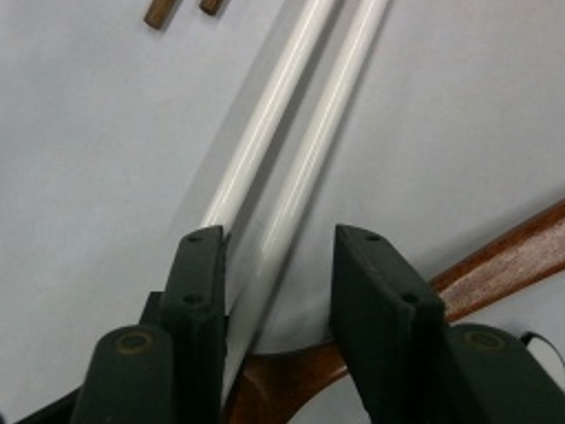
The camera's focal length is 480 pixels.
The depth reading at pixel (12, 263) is 4.5 inches.
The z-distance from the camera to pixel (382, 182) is 4.7 inches.
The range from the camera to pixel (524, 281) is 4.6 inches.
